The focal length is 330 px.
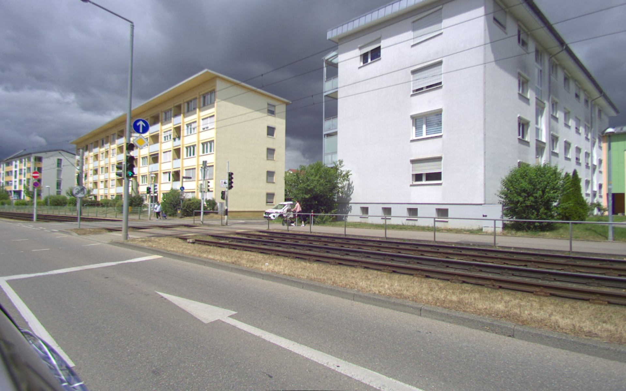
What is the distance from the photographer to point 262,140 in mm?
38104

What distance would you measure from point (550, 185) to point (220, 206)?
27.5 meters

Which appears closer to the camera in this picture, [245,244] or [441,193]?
[245,244]

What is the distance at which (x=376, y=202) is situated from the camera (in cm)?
2114

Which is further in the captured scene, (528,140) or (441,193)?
(528,140)

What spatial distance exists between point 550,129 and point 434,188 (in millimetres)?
12228

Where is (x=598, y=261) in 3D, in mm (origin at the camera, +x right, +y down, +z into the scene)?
(7640, 1707, 8564)

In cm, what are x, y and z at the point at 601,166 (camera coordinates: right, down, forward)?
(3257, -297, 3611)

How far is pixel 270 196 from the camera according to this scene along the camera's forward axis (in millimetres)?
38960

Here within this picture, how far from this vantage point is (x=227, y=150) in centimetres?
3457

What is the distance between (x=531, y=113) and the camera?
20858mm

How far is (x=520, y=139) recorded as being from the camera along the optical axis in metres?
19.5

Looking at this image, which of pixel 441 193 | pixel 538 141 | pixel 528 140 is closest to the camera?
pixel 441 193

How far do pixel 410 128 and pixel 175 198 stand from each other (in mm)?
22621

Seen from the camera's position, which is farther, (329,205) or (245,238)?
(329,205)

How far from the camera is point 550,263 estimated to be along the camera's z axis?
803 centimetres

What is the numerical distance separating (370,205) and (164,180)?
31131 mm

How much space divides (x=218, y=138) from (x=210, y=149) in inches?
85.8

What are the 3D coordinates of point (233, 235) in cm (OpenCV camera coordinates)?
(-359, 193, 1557)

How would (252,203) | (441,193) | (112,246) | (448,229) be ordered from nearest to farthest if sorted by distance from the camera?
(112,246) → (448,229) → (441,193) → (252,203)

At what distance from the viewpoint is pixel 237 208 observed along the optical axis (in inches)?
1395

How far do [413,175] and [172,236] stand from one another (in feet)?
44.6

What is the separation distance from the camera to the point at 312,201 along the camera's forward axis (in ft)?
68.8
